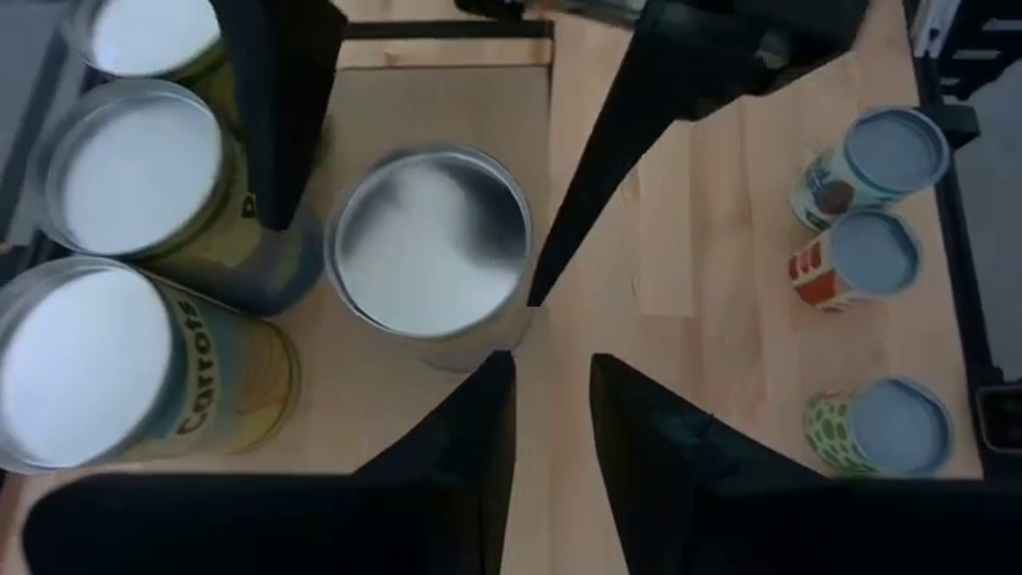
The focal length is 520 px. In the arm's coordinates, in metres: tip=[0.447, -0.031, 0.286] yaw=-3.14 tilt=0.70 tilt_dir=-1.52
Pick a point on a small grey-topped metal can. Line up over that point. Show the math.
Small grey-topped metal can: at (888, 160)
Spot straight below the gripper: (550, 436)
Gap right in the image ≈ 0.231 m
Gap up in the image ≈ 0.182 m
Image right, in the arm's axes = (cos(yaw), sin(yaw)) = (cos(-3.14), sin(-3.14)) = (-1.000, -0.002)
Image up, in the arm's axes = (-sin(yaw), cos(yaw)) = (0.002, -1.000)
Move = gap right × image right + gap up × image up = 0.231 × (-1.000, -0.002) + 0.182 × (0.002, -1.000) = (-0.231, -0.182) m
Goal = tip + move = (0.447, -0.031) + (-0.231, -0.182) = (0.216, -0.213) m
Distance to move = √((-0.231)² + (-0.182)²) = 0.294 m
Already lined up (within 0.02 m)? 0.294 ≥ 0.02, so no
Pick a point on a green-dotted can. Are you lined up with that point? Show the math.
Green-dotted can: at (879, 424)
Spot straight below the gripper: (550, 436)
Gap right in the image ≈ 0.212 m
Gap up in the image ≈ 0.015 m
Image right, in the arm's axes = (cos(yaw), sin(yaw)) = (cos(-3.14), sin(-3.14)) = (-1.000, -0.002)
Image up, in the arm's axes = (-sin(yaw), cos(yaw)) = (0.002, -1.000)
Move = gap right × image right + gap up × image up = 0.212 × (-1.000, -0.002) + 0.015 × (0.002, -1.000) = (-0.212, -0.015) m
Goal = tip + move = (0.447, -0.031) + (-0.212, -0.015) = (0.235, -0.046) m
Distance to move = √((-0.212)² + (-0.015)²) = 0.213 m
Lined up (within 0.02 m)? 0.213 ≥ 0.02, so no
